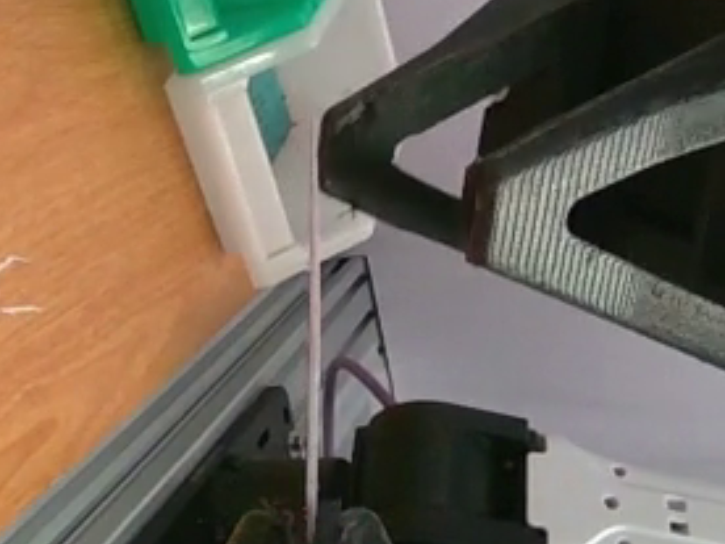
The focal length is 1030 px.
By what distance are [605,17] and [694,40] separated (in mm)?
21

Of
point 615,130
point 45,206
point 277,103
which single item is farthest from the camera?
point 277,103

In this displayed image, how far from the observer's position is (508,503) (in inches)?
17.32

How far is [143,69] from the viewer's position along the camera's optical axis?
0.486 meters

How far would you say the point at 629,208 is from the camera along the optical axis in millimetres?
214

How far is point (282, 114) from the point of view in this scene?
25.15 inches

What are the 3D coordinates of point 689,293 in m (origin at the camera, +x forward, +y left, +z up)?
(0.170, -0.053, -0.003)

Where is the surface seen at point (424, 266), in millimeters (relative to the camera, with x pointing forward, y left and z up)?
(783, -45, 5)

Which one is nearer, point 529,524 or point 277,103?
point 529,524

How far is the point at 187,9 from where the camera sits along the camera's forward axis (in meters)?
0.452

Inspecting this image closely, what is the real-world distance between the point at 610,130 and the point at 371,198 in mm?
46

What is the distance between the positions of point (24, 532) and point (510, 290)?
469 mm

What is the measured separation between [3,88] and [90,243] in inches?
3.11

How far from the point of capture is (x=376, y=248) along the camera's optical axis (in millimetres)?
787

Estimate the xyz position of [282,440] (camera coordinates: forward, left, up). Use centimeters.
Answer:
(57.8, 4.5, -9.3)

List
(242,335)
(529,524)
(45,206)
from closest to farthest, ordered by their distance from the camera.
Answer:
(45,206)
(529,524)
(242,335)

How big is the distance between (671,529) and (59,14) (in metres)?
0.338

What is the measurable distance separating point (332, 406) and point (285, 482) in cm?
19.1

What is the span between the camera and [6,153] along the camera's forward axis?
378 mm

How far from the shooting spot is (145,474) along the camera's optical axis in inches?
17.89

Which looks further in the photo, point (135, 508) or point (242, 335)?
point (242, 335)

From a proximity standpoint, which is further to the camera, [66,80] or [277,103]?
[277,103]

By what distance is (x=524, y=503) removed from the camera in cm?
44.0
